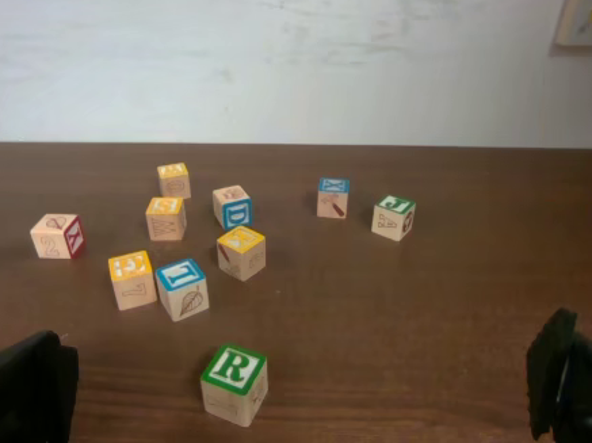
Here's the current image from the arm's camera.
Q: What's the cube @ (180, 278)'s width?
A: about 3.5 centimetres
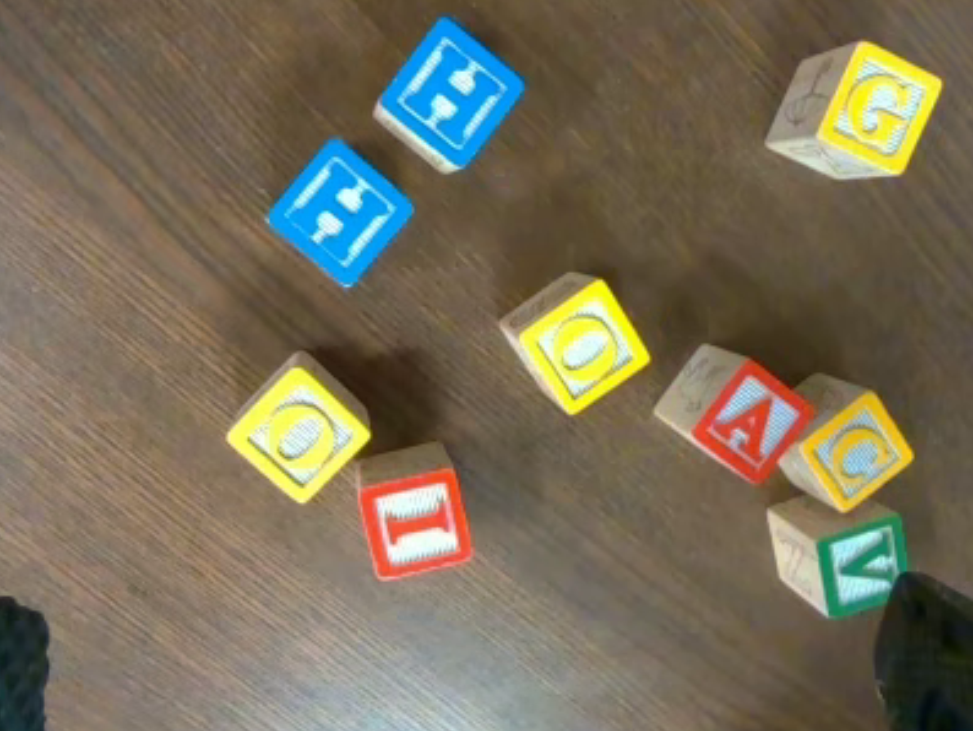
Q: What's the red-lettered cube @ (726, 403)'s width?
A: about 4.0 centimetres
